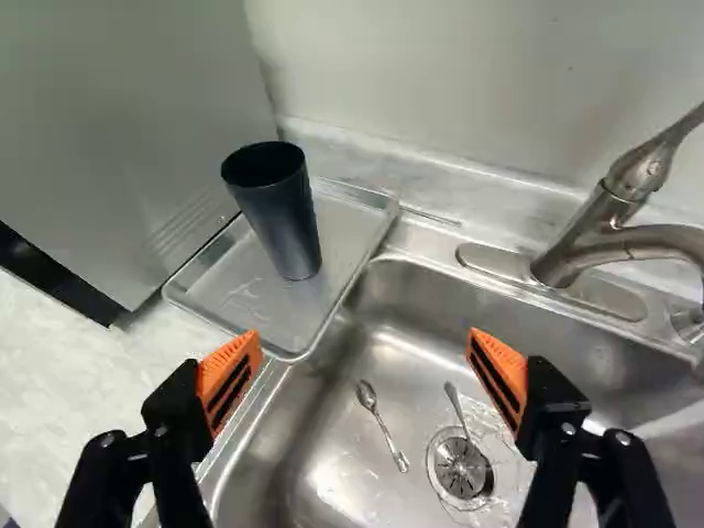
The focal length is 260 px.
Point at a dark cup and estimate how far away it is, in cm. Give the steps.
Pixel: (265, 175)
Edge pixels: (251, 144), (320, 265)
Apparent size = √((320 - 251)² + (265 - 144)²) = 139 px
Real size ≈ 17.1 cm
Depth = focal length · real size / apparent size = 260 · 17.1 / 139 = 32.0 cm
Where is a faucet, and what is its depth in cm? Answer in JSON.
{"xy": [595, 239], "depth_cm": 27.9}
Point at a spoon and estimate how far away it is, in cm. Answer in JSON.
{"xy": [365, 391], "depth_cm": 49.2}
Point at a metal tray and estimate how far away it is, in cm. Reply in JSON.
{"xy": [231, 285], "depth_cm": 38.2}
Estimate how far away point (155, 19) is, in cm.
24.2
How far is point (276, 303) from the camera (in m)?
0.366
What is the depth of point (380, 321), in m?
0.523
